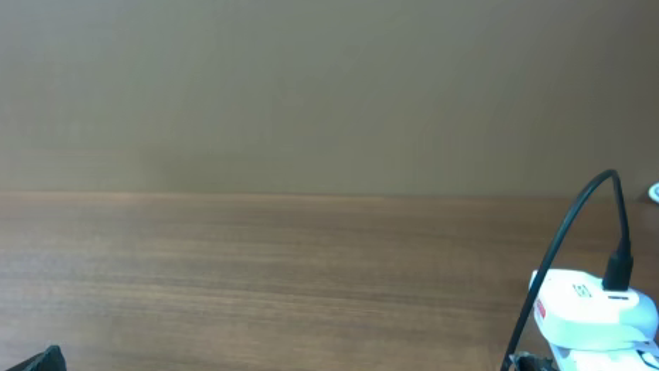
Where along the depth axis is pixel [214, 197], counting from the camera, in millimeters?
649 millimeters
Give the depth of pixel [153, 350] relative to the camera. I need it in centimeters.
36.1 centimeters
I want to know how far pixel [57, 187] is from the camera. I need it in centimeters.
68.6 centimeters
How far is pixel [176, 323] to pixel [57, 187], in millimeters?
432 millimeters
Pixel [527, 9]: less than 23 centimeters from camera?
no
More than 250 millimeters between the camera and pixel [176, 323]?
yes
